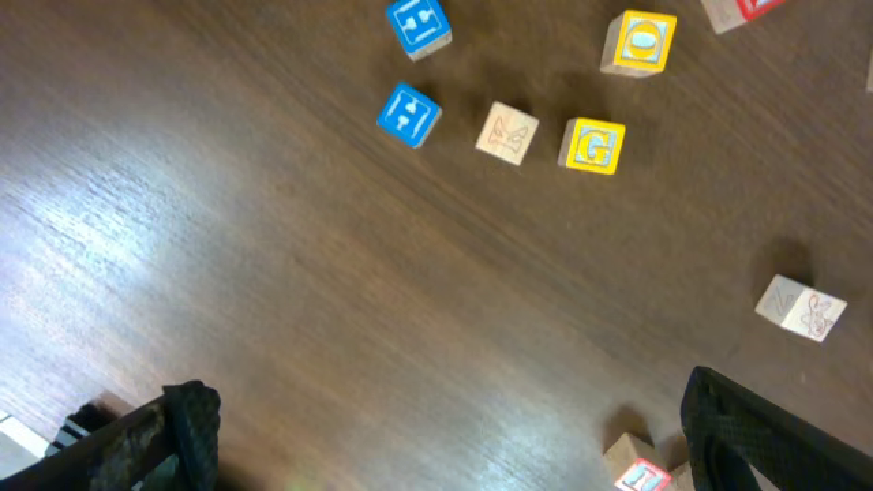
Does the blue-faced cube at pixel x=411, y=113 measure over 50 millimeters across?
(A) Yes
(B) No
B
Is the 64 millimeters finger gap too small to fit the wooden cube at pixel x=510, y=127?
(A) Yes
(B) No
B
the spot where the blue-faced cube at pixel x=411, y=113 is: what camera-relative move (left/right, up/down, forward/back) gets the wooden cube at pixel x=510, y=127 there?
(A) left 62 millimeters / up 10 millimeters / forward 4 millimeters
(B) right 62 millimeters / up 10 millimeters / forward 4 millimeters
A
